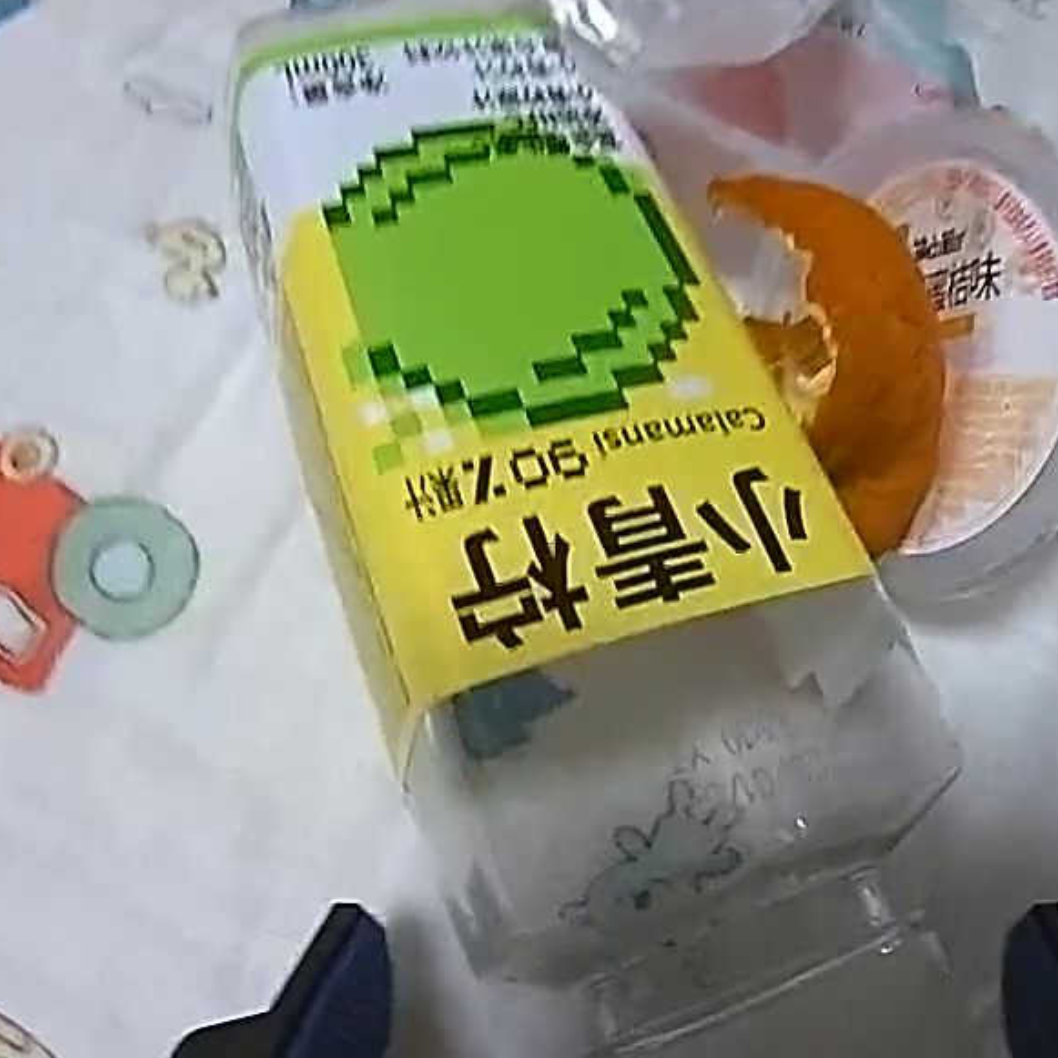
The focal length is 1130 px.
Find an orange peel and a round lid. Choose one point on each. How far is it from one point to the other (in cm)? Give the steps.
Orange peel: at (858, 346), depth ≈ 12.8 cm
Round lid: at (1013, 346), depth ≈ 13.9 cm
Offset in the image plane ≈ 2.3 cm
Depth offset = 13.9 - 12.8 = 1.1 cm
Straight-line distance = √(offset in the image plane² + depth offset²) = √(2.3² + 1.1²) = 2.5 cm
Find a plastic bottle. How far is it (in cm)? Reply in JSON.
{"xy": [585, 492], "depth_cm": 11.2}
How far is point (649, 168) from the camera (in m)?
0.14
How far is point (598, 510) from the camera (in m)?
0.11
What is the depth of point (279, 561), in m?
0.15
